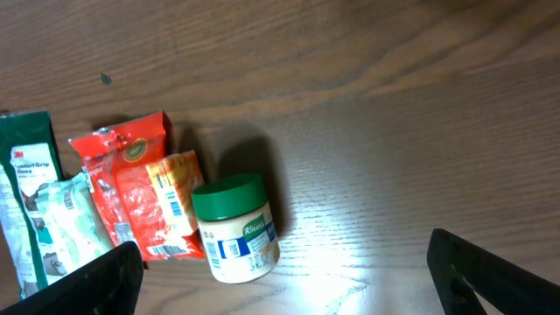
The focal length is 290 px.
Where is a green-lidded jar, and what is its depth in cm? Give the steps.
Location: (230, 201)
Endpoints: (203, 238), (271, 220)
Apparent size = √((271 − 203)² + (238 − 220)²) = 70 px
Real size ≈ 6.0 cm
Distance = focal length × real size ÷ apparent size = 290 × 6.0 ÷ 70 = 24.9 cm
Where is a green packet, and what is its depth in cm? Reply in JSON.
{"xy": [30, 163], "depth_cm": 35.4}
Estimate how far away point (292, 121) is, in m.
0.266
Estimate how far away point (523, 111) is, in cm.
21.6
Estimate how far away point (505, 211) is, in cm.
23.3
